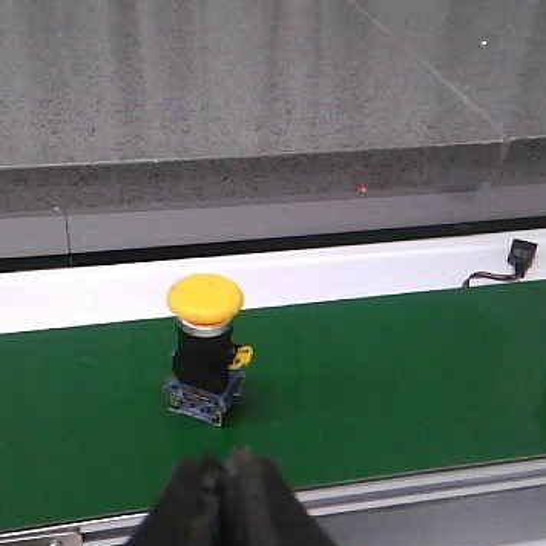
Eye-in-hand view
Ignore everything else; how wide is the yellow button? Maybe 3.8 cm.
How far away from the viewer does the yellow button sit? The yellow button sits about 36.9 cm away.
